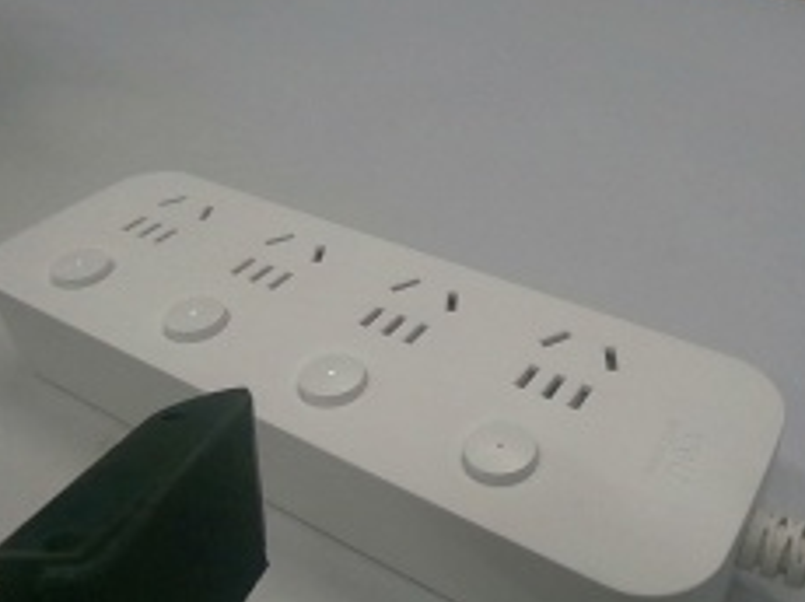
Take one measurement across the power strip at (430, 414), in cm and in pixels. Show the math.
Actual size ~ 7.2 cm
Endpoints: (363, 550), (497, 281)
Size in the image = sqrt((497 - 363)**2 + (550 - 281)**2) = 301 px
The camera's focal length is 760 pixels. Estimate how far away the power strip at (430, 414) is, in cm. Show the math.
Depth = focal length * actual size / size in the image = 760 * 7.2 / 301 = 18.2 cm
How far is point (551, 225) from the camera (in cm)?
26.9
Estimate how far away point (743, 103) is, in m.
0.344
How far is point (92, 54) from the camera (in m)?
0.400
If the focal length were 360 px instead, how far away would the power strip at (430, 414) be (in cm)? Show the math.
Depth = focal length * actual size / size in the image = 360 * 7.2 / 301 = 8.6 cm
